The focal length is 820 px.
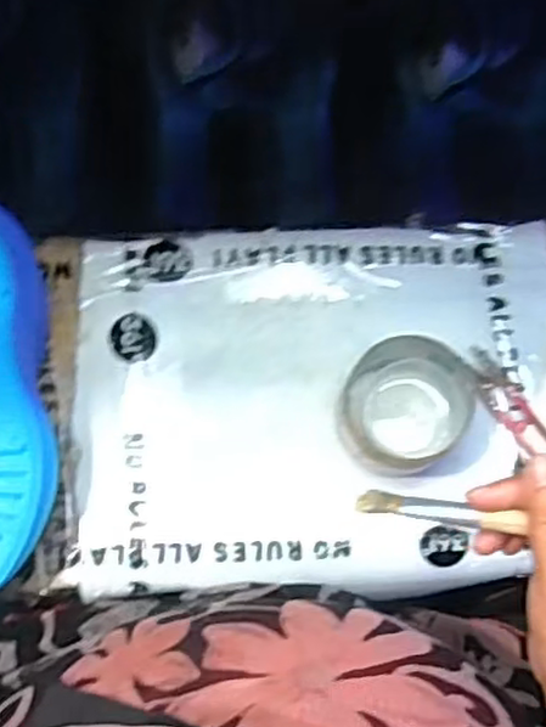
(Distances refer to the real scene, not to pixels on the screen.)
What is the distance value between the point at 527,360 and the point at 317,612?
0.27 meters

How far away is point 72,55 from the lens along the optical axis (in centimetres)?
68.9

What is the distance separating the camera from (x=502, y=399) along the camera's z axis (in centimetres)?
57.6

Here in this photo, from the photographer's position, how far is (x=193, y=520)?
0.54 m

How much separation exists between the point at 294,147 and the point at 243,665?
1.405ft

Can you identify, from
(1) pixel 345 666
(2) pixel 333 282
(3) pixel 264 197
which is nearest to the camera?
(1) pixel 345 666

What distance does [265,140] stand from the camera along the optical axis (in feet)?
2.20

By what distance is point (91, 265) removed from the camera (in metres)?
0.59

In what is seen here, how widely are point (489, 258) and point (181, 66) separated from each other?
26.5 cm

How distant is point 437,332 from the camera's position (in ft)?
1.95

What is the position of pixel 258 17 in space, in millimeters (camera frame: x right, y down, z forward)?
(-9, -250, 671)

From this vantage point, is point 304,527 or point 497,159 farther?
point 497,159

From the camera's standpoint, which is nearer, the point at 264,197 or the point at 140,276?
the point at 140,276

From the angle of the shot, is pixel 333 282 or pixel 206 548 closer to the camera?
pixel 206 548

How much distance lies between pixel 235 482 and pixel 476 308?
0.699 feet

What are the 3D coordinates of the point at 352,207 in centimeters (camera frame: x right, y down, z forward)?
(7.4, -13.9, 79.6)

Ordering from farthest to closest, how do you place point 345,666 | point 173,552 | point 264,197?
point 264,197, point 173,552, point 345,666

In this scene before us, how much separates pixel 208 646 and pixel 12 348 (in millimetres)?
233

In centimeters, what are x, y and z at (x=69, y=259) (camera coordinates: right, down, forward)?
(-13.8, -6.6, 59.2)

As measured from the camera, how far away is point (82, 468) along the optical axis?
55.0cm

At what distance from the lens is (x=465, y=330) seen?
59.6 centimetres

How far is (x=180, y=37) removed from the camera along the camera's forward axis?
651mm

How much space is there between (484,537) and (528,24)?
1.554 feet
